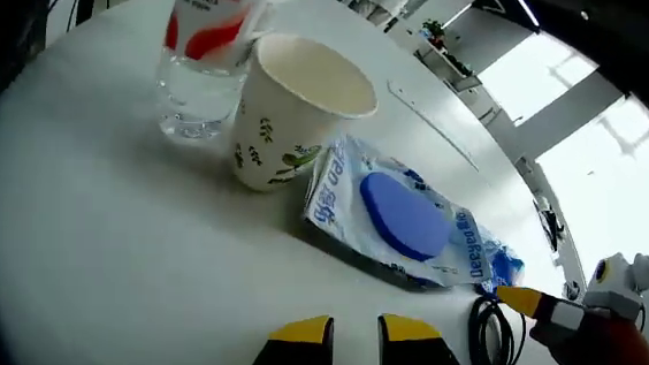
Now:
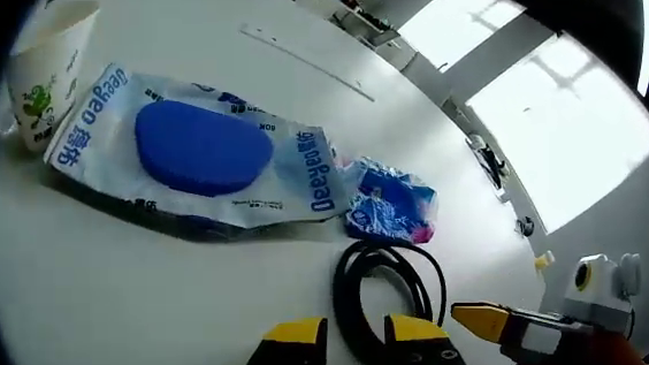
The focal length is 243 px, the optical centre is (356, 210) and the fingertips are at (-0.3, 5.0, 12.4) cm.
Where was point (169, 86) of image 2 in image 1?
[376, 156]
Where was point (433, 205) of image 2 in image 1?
[520, 273]
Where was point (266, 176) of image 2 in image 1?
[446, 248]
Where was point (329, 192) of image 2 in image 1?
[480, 265]
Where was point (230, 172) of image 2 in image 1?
[428, 243]
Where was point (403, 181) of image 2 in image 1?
[504, 252]
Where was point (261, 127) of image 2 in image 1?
[436, 205]
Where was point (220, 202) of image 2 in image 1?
[426, 266]
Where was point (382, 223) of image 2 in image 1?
[492, 284]
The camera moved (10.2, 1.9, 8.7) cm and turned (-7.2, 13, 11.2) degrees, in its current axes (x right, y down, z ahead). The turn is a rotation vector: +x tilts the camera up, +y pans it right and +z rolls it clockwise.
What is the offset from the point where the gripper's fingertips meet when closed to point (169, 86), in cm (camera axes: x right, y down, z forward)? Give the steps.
Match in image 1: (376, 156)
Lens distortion: too large to triangulate
Depth by eye ≈ 13.4 cm
Right of the camera ≈ -15.2 cm
Down from the camera ≈ -10.0 cm
Offset = (right, down, depth) - fingertips = (-15.2, -10.0, 13.4) - (-0.3, 5.0, 12.4) = (-14.9, -15.0, 1.0) cm
If I closed now, would that point be between the fingertips? no
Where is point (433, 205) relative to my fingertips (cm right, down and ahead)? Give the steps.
Match in image 1: (520, 273)
Lens distortion: too large to triangulate
Depth by eye ≈ 28.9 cm
Right of the camera ≈ 9.4 cm
Down from the camera ≈ -0.6 cm
Offset = (right, down, depth) - fingertips = (9.4, -0.6, 28.9) - (-0.3, 5.0, 12.4) = (9.7, -5.6, 16.5) cm
If I closed now, would that point be between the fingertips? no
